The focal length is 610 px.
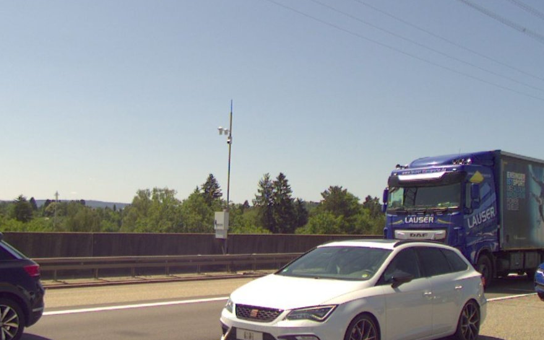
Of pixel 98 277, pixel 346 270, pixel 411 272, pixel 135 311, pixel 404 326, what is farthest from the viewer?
pixel 98 277

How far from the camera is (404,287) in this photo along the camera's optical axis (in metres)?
7.42

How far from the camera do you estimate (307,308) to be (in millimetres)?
6581

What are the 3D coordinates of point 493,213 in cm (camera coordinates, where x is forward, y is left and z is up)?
(1858, -626, -126)

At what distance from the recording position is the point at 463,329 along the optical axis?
27.9 ft

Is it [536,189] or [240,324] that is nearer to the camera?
[240,324]

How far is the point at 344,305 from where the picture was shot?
659 cm

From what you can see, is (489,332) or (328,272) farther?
(489,332)

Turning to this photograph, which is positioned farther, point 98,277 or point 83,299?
point 98,277

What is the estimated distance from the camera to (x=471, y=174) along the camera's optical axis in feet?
58.7

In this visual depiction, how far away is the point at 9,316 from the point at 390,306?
4.97m

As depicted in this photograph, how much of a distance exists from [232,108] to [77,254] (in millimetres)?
7755

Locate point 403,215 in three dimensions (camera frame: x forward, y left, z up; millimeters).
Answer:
(18602, -3779, -1321)

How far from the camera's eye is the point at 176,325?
9610 mm

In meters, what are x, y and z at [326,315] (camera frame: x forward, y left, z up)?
(6.52, -0.57, -1.48)

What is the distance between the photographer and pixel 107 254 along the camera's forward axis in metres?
18.4

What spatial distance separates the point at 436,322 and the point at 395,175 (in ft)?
37.6

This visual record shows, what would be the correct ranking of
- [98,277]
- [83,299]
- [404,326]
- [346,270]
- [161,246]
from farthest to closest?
[161,246] → [98,277] → [83,299] → [346,270] → [404,326]

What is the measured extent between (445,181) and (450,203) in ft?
2.03

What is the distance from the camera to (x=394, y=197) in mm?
19109

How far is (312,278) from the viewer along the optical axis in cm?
729

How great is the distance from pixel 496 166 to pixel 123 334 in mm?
13796

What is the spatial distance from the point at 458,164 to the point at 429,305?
10759mm
